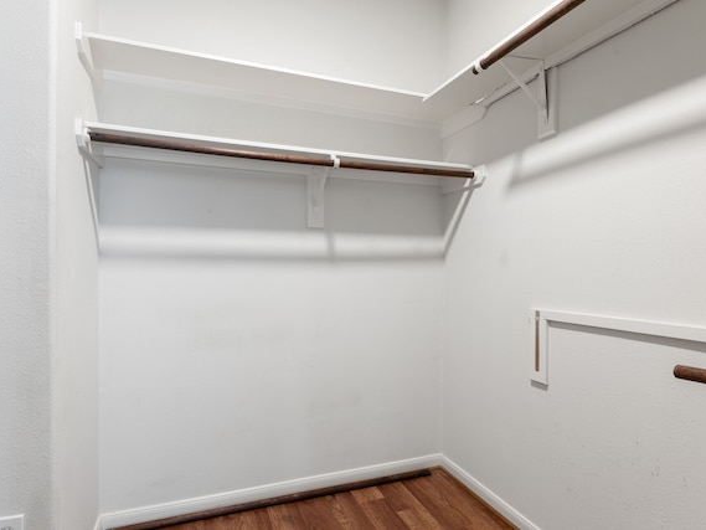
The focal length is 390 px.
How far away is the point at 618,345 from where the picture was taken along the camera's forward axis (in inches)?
52.8

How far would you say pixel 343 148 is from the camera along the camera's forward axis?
213 cm

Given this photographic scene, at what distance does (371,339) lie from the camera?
2191 millimetres

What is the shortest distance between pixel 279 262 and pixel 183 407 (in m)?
0.82

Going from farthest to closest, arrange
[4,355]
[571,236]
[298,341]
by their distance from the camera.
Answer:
[298,341], [571,236], [4,355]

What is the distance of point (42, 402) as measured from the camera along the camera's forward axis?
3.73 ft

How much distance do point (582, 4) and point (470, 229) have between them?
3.49ft

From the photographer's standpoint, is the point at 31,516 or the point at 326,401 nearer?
the point at 31,516

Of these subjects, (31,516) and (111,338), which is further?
(111,338)

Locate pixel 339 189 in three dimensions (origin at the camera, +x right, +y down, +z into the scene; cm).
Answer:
(-7, -41, 211)

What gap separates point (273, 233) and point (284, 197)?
0.19 m

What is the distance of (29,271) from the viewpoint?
1123 millimetres

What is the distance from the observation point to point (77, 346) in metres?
1.37

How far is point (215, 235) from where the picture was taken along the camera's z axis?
1.88 m

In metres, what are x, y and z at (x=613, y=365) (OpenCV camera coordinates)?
(0.90, 0.35, 1.36)

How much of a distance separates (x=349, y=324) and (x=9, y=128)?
158cm

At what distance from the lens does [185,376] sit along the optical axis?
1836mm

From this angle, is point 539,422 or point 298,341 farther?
point 298,341

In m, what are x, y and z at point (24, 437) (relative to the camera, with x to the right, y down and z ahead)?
(-0.95, 0.50, 1.13)

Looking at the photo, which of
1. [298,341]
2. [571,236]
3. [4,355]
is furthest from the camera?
[298,341]

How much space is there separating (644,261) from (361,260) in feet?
4.18

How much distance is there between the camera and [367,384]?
2.18m

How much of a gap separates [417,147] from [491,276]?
888 mm
